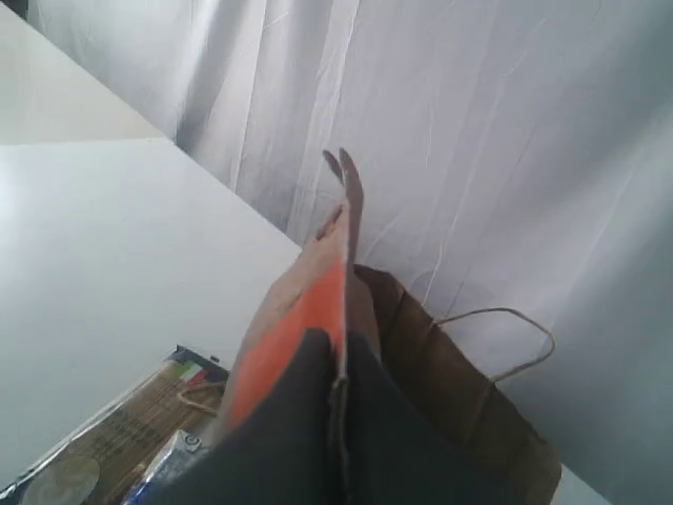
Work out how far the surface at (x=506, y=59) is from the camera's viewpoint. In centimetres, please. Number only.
75.5
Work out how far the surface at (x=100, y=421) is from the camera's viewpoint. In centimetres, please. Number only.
56.2
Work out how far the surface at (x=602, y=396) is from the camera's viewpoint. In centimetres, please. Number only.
73.5
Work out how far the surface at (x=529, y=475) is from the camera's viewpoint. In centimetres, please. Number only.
34.8
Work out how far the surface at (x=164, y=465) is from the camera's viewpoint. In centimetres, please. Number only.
49.5
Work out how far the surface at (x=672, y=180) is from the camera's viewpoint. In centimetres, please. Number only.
63.4
